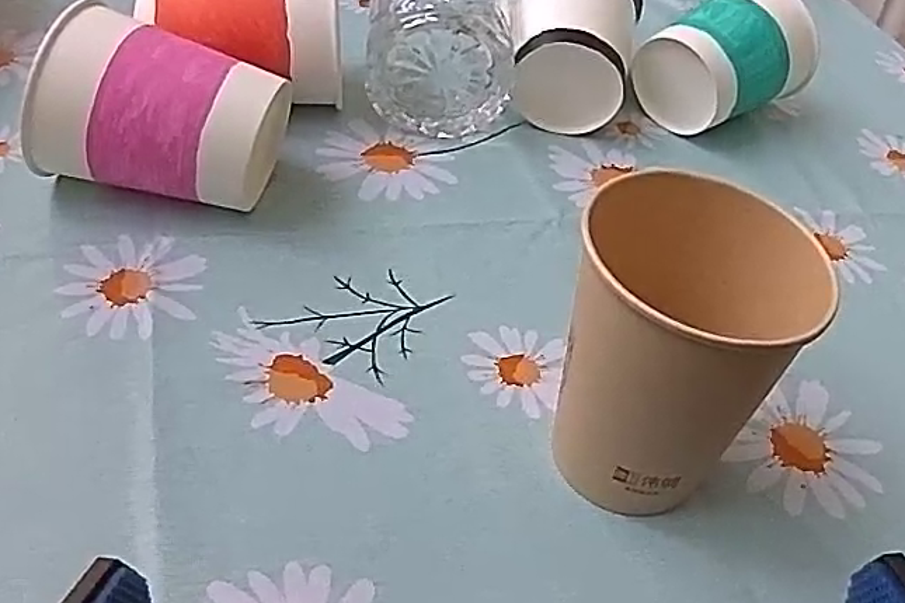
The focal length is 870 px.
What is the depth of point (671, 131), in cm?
44.2
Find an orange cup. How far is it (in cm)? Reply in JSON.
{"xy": [270, 18], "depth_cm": 34.3}
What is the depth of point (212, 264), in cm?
30.9
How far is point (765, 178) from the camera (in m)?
0.424
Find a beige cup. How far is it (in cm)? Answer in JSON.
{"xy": [706, 290], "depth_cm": 25.9}
